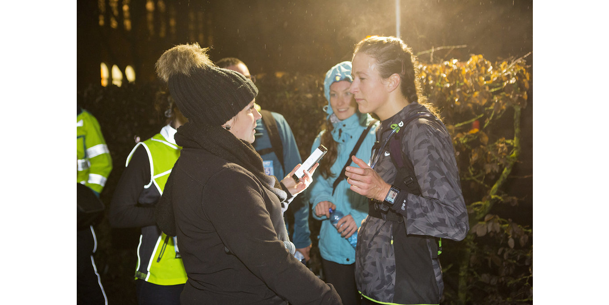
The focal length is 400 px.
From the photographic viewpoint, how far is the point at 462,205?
181cm

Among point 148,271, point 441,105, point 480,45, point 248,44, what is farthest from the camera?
point 248,44

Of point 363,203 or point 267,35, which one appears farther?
point 267,35

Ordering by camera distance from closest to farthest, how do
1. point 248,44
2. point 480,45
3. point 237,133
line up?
point 237,133 → point 480,45 → point 248,44

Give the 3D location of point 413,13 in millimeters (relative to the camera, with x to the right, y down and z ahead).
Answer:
(2593, -3305, 9445)

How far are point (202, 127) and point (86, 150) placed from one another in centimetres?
250

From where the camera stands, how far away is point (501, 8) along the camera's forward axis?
9.30 m

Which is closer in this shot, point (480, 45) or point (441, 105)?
point (441, 105)

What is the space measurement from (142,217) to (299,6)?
9.43m

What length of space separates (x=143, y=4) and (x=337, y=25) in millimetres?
4981

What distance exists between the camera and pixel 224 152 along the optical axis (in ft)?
5.49

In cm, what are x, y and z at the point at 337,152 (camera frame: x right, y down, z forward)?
(25, 0, 307)

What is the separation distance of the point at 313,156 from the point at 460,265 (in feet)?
8.38

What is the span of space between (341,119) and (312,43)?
8.34m

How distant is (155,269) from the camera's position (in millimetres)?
2514

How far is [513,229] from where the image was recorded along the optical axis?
3.80m

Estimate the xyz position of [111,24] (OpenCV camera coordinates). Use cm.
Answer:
(-468, -310, 961)

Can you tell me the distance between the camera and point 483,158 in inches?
150

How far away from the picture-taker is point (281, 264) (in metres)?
1.52

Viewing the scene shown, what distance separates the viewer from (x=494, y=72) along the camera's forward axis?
3.74 m

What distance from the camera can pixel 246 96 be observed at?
1831mm

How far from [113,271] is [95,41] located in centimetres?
661

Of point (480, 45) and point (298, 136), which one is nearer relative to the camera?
point (298, 136)
